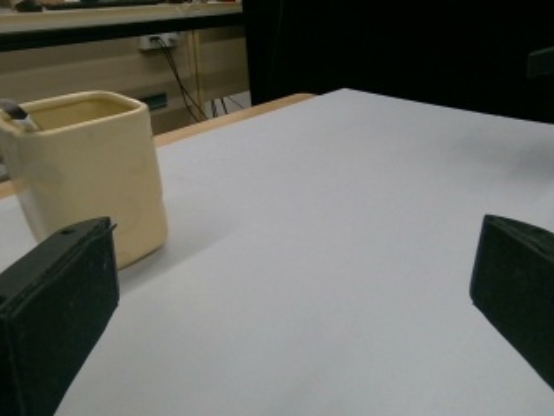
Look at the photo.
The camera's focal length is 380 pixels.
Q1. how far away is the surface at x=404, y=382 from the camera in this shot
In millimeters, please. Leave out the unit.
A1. 194

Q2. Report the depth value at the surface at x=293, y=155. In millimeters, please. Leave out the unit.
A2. 453

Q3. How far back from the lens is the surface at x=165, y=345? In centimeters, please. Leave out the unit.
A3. 21.0

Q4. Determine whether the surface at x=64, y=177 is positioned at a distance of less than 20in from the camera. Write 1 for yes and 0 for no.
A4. 1

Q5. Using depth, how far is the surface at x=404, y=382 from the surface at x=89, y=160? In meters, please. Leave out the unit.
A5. 0.211

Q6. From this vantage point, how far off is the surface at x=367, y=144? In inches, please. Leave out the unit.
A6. 18.9

